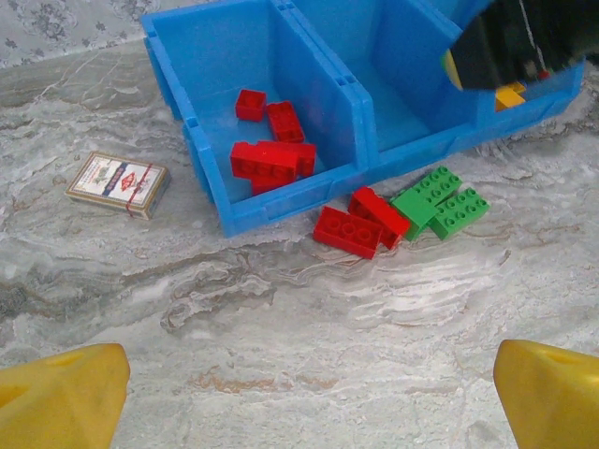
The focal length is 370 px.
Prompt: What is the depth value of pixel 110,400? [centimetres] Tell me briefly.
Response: Pixel 110,400 has a depth from the camera of 8.7 centimeters.

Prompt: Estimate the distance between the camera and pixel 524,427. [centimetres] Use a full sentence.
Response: Seen from the camera, pixel 524,427 lies at a depth of 8.2 centimeters.

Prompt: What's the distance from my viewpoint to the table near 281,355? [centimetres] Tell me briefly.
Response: The depth at the table near 281,355 is 32.1 centimeters.

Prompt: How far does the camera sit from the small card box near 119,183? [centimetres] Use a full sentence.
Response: Seen from the camera, the small card box near 119,183 lies at a depth of 38.1 centimeters.

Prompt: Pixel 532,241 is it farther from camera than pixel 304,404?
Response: yes

